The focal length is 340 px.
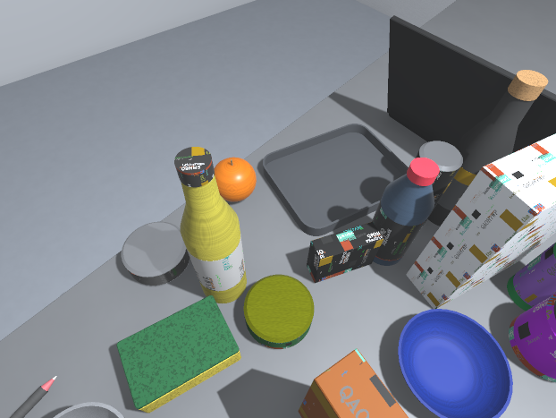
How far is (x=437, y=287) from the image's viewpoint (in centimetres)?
42.1

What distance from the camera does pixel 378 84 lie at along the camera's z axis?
2.442 ft

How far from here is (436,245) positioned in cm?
39.5

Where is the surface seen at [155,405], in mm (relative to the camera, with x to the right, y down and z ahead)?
(-129, 205, 357)

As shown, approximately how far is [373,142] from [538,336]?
37.8cm

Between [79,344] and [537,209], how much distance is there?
49.6 cm

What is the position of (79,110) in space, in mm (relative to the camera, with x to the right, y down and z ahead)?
(-1221, -605, 2127)

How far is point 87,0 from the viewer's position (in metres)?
2.28

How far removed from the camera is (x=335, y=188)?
0.56m

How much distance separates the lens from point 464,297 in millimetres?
455

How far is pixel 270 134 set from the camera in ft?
6.63

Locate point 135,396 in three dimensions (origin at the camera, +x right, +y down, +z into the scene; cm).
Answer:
(-14.4, 18.9, 34.4)

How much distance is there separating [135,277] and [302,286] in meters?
0.22

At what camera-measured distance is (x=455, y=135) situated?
1.842 feet

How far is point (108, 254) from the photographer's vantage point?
1.53 meters

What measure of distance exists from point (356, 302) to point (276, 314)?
11.5cm

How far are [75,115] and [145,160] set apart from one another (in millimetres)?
625
